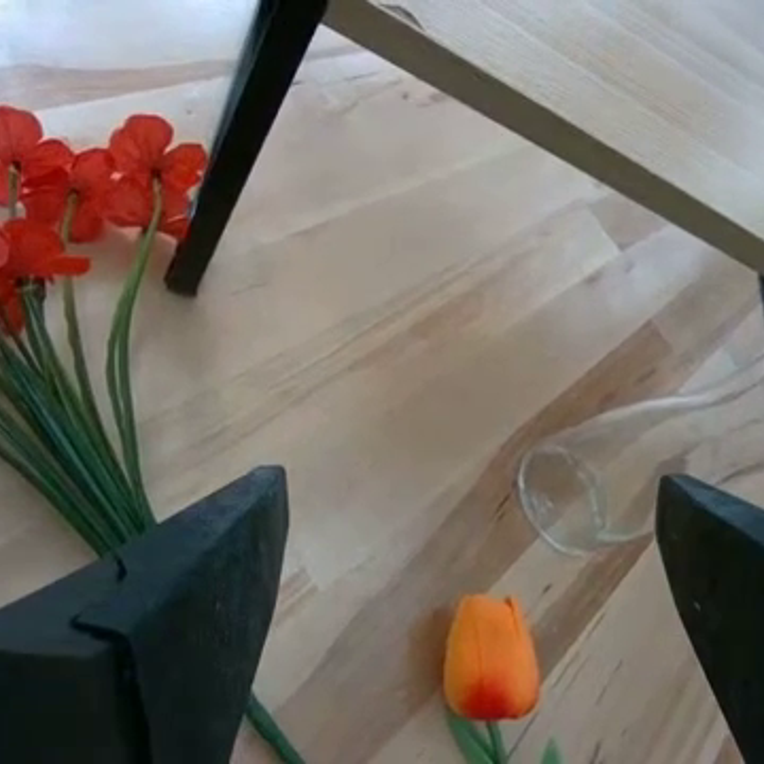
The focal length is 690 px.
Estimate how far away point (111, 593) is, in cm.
6.5
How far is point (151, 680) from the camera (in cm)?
6.4
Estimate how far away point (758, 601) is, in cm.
8.1
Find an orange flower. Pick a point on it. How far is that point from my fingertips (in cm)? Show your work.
Where the fingertips would meet: at (484, 508), depth: about 11.0 cm
Orange flower: at (489, 650), depth: about 25.1 cm
Forward = object depth - fingertip depth = 25.1 - 11.0 = 14.1 cm
Right of the fingertips: about 1.5 cm
Down from the fingertips: about 7.7 cm
Distance = sqrt(forward^2 + right^2 + down^2) = sqrt(14.1^2 + 1.5^2 + 7.7^2) = 16.1 cm
